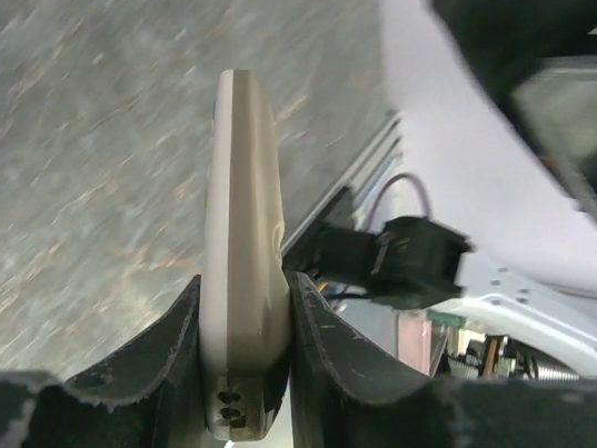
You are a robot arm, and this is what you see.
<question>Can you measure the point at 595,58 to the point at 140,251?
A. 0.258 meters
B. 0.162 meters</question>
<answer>A</answer>
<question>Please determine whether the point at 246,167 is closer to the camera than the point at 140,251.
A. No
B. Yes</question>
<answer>B</answer>
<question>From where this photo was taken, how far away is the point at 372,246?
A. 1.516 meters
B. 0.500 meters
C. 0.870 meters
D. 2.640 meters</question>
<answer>B</answer>
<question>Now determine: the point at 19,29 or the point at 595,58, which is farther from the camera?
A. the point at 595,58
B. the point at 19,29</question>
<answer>B</answer>
